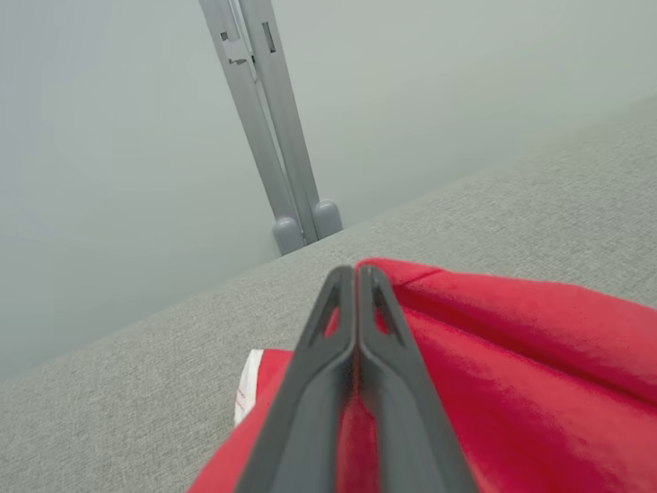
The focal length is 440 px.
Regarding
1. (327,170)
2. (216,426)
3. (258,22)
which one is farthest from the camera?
(327,170)

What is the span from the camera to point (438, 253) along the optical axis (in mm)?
322

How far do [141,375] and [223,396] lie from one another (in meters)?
0.071

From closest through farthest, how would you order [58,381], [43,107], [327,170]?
[58,381], [43,107], [327,170]

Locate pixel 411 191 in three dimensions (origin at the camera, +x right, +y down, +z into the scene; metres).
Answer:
(0.142, -0.093, 0.749)

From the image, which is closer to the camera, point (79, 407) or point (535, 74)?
point (79, 407)

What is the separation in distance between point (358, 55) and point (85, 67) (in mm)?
334

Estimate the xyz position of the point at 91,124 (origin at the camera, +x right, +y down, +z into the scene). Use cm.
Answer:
(-27.3, -14.0, 51.1)

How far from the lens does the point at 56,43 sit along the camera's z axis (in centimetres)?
46.3

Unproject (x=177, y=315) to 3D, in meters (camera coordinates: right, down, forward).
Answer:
(-0.115, 0.053, 0.336)

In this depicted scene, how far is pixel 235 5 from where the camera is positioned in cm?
51.6

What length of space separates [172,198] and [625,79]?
0.868 meters

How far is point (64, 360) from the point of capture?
1.085ft

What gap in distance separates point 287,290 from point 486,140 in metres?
0.579

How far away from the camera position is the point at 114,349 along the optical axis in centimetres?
32.1

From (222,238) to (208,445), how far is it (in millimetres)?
444

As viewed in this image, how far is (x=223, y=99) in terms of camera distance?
0.558 m

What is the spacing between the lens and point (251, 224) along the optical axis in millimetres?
658

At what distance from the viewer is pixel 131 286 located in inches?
24.56

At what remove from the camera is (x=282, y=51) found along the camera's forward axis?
1.835 feet

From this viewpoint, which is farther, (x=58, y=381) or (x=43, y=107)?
(x=43, y=107)

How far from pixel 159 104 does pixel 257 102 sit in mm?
120

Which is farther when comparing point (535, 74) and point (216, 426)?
point (535, 74)
